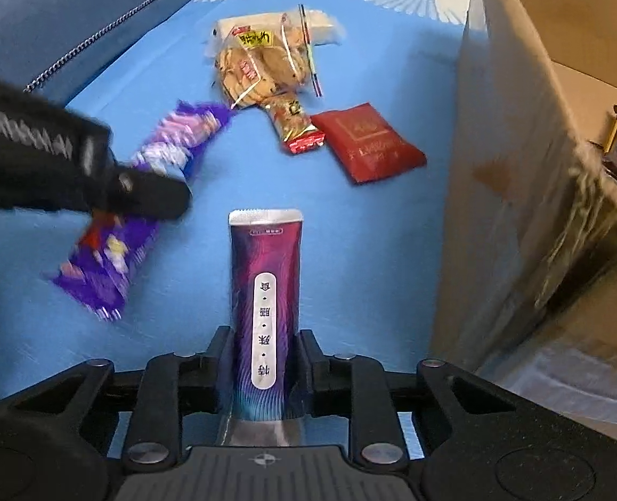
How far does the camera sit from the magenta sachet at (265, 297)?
roughly 11.7 centimeters

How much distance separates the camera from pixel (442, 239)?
roughly 21.5 centimeters

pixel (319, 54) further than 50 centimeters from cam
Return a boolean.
false

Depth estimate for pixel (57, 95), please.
roughly 29.9 centimeters

